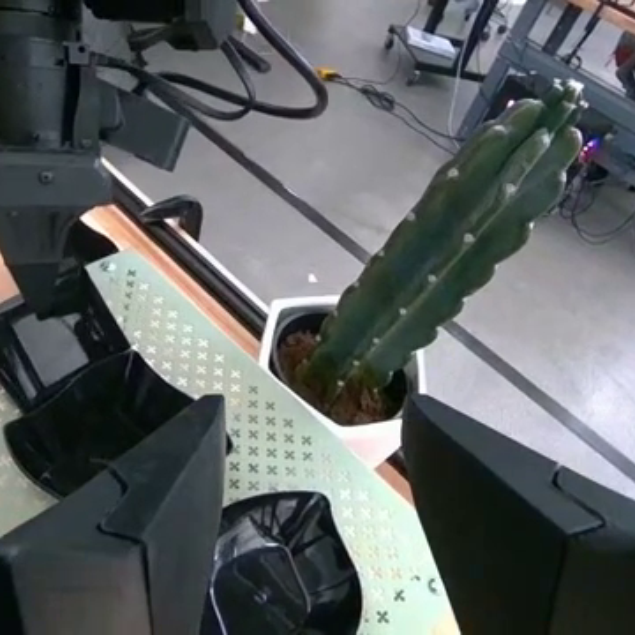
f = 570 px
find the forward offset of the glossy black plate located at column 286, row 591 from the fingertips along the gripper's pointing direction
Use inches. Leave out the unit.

4.3

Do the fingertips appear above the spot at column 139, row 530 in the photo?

yes

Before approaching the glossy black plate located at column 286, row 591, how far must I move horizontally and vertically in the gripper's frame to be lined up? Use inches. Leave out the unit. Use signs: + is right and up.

-0.1, -6.2

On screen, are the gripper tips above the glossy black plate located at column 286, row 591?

yes

